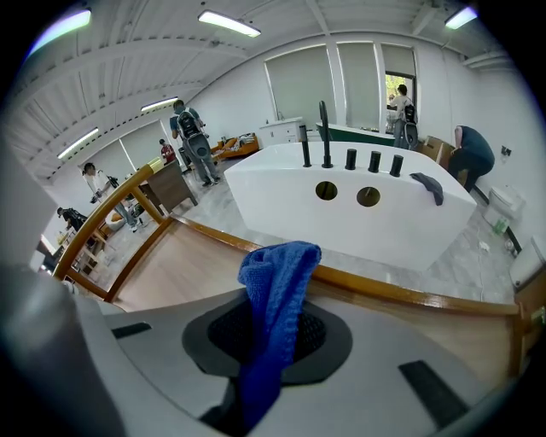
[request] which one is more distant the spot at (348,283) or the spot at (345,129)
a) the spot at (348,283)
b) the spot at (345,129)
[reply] b
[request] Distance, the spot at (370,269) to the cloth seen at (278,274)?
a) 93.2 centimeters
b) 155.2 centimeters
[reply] a
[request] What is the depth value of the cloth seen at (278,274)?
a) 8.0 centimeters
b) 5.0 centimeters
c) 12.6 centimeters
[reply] a
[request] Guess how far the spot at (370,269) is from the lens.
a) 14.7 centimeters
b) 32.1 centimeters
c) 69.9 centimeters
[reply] c
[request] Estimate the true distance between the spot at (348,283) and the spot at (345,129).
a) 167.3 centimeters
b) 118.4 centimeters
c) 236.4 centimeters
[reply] c
